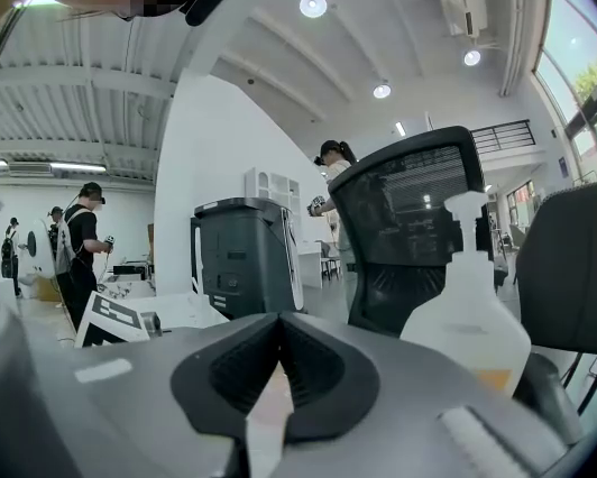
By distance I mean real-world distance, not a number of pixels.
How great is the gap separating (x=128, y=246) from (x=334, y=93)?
7589 mm

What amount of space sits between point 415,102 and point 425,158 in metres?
6.85

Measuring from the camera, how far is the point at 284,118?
17.562 feet

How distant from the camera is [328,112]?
224.21 inches

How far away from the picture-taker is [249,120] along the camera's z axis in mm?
2407

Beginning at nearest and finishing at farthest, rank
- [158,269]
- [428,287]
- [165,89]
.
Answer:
[428,287], [158,269], [165,89]

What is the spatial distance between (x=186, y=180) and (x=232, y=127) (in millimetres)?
1738

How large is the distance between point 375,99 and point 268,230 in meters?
6.79

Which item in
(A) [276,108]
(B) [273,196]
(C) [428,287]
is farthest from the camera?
(A) [276,108]

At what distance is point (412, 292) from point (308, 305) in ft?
5.04

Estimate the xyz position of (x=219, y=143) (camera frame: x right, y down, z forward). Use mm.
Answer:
(-1075, -1332, 1994)

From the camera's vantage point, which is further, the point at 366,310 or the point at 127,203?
the point at 127,203

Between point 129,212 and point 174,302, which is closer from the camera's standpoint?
point 174,302

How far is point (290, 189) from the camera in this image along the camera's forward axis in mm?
2778

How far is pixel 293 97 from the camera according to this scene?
15.128 feet

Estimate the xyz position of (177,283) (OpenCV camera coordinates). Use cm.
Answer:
(-80.4, 31.2, 97.0)

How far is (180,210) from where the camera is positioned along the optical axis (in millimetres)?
988

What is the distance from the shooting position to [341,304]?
6.476 feet

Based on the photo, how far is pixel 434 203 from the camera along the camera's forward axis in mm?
358

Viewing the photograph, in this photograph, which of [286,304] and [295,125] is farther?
[295,125]

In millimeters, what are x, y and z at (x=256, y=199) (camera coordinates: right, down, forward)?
(-238, -228, 934)

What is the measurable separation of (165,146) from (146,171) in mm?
3036

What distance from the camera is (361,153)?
624.3 cm
